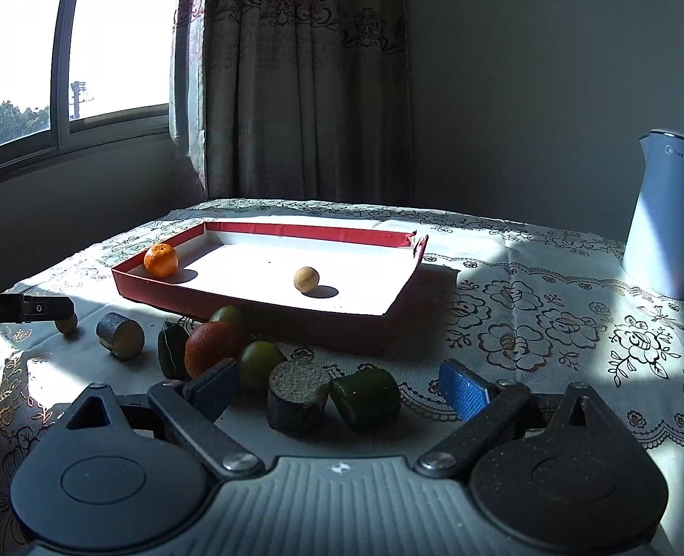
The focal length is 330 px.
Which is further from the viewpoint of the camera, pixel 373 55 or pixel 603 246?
pixel 373 55

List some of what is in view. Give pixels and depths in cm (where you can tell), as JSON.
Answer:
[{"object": "small tan fruit", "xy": [306, 279], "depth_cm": 32.5}, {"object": "red tray", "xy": [253, 304], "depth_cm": 25.4}, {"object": "orange", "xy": [161, 260], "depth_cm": 35.5}, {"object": "cut cylinder", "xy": [120, 334], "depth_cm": 22.5}, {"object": "red-orange fruit", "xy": [210, 347], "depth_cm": 19.8}, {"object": "blue-grey kettle", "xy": [665, 216]}]

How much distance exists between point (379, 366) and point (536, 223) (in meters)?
1.116

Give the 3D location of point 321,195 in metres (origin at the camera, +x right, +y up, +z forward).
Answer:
(-0.066, 0.266, 1.062)

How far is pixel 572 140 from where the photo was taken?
0.890 metres

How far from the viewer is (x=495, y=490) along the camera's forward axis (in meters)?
0.044

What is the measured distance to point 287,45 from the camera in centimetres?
81.4

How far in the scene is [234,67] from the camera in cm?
73.8

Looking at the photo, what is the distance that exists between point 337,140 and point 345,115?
0.101 m

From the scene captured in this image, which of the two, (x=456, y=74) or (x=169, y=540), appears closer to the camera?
(x=169, y=540)

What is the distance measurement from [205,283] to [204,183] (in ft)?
1.857

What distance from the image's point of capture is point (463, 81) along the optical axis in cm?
106.5

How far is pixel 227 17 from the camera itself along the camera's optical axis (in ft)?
2.151

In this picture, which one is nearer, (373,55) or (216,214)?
(216,214)

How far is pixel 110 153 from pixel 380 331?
954mm

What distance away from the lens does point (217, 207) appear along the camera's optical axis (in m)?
0.711

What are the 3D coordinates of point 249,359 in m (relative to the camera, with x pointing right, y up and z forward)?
(-0.057, -0.051, 0.201)

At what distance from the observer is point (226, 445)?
63 mm
